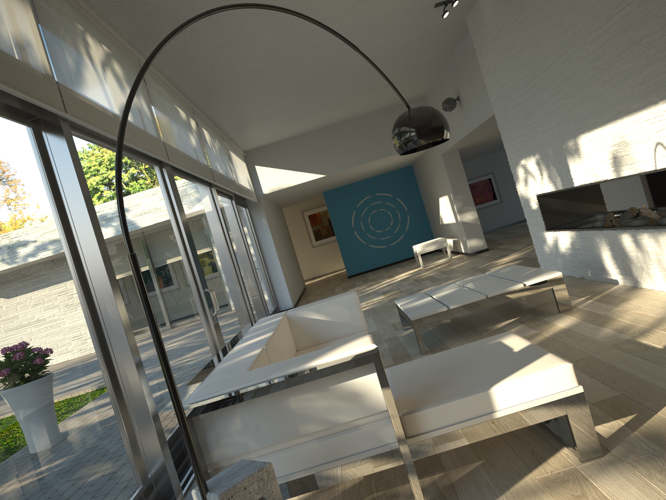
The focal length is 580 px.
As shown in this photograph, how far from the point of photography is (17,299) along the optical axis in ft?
7.68

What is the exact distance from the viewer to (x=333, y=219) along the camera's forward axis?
1407 centimetres

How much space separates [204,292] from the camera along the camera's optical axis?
483cm

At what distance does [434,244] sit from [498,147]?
3.74 meters

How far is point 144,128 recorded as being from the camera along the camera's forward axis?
173 inches

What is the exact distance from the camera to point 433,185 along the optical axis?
12195 mm

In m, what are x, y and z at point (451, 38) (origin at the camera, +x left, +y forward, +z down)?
(-1.49, 7.29, -2.58)

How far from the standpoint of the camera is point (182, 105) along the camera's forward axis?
6196mm

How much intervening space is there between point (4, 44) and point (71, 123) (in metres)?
0.68

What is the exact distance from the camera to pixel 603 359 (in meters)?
3.19

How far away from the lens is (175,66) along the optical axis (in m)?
5.43

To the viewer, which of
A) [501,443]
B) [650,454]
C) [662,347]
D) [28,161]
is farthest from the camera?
[662,347]

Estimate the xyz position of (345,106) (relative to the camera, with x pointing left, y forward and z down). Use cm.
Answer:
(-20, 936, -221)

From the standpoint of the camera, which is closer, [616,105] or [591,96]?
[616,105]

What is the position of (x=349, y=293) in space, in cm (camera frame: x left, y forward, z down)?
(-12, 418, 37)

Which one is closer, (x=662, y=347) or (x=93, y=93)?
(x=662, y=347)

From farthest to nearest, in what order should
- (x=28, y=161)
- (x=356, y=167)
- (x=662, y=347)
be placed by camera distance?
1. (x=356, y=167)
2. (x=662, y=347)
3. (x=28, y=161)

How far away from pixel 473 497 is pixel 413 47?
609 cm

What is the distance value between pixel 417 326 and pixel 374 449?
2.38 metres

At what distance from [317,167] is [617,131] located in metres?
6.90

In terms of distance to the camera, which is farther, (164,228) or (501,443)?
(164,228)

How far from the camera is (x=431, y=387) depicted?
2.37 m

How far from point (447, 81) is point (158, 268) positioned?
6.22 metres
